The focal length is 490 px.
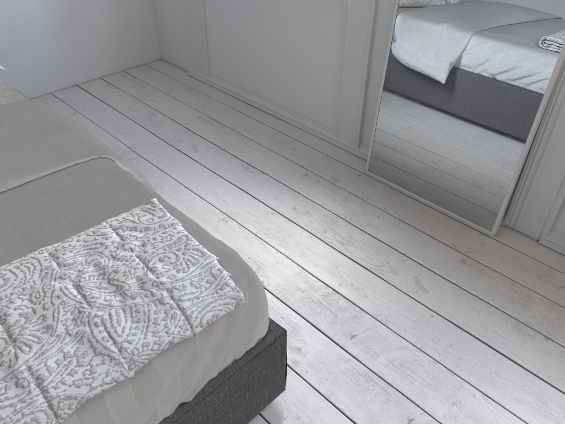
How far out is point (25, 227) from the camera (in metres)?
1.22

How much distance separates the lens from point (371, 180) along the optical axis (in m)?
2.35

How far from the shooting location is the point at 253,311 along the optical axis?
1146mm

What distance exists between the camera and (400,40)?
2004 millimetres

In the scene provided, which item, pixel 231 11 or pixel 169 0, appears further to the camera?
pixel 169 0

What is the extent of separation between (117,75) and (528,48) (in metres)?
2.59

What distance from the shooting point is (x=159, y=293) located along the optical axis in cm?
100

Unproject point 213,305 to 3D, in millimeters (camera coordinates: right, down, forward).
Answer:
(-145, 199, 1025)

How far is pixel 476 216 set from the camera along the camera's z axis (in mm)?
2060

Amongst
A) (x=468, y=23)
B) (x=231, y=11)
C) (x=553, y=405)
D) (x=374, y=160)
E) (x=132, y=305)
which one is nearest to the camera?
(x=132, y=305)

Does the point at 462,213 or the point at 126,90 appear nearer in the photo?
the point at 462,213

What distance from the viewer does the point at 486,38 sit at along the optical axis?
5.78 feet

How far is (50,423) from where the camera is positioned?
83 centimetres

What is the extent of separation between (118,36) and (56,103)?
65 cm

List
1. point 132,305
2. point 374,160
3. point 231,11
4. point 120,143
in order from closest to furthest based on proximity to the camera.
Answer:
1. point 132,305
2. point 374,160
3. point 120,143
4. point 231,11

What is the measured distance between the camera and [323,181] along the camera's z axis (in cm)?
234

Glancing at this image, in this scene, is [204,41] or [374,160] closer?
[374,160]

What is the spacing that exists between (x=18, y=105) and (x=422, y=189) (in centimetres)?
166

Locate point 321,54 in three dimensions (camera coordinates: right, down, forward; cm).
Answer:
(20, -78, 246)

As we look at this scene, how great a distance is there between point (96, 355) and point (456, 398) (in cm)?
107

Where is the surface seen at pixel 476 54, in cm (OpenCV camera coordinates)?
(72, -57, 181)

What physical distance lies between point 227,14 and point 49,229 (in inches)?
79.6

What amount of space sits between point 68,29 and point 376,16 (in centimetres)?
196
